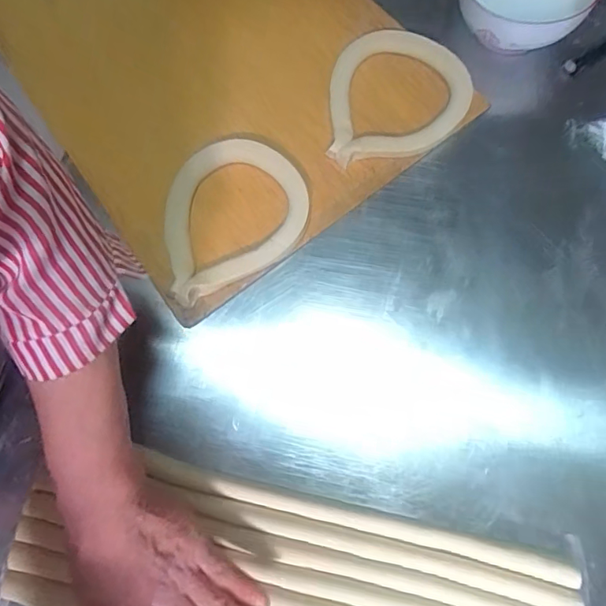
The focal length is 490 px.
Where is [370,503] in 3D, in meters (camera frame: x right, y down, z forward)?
(0.054, 0.161, 0.437)

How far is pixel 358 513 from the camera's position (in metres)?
0.421

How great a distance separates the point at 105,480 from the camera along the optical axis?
33.9 cm

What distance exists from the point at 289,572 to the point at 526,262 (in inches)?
13.34

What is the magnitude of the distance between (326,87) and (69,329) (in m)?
0.397

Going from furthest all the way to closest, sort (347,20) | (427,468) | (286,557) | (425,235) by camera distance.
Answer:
(347,20), (425,235), (427,468), (286,557)

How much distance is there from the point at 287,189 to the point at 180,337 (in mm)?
181

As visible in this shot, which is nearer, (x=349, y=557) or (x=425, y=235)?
(x=349, y=557)

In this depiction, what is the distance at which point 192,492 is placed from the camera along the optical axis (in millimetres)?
421

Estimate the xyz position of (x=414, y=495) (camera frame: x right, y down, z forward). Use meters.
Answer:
(0.090, 0.155, 0.440)

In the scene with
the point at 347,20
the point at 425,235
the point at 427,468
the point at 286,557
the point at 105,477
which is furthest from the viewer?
the point at 347,20

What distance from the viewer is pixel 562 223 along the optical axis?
0.492 m

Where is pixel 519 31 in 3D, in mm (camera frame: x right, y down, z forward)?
(232, -291, 506)

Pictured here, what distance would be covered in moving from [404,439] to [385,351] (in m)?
0.076

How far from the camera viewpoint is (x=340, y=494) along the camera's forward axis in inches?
17.19

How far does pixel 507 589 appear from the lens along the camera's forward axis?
1.312 feet

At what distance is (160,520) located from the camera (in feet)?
1.214

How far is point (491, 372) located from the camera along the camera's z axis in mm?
465

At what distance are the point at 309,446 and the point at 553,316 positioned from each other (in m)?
0.252

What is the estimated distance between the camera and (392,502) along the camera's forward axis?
43.9 centimetres

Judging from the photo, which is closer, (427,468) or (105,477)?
(105,477)

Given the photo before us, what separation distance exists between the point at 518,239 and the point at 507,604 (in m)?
0.300
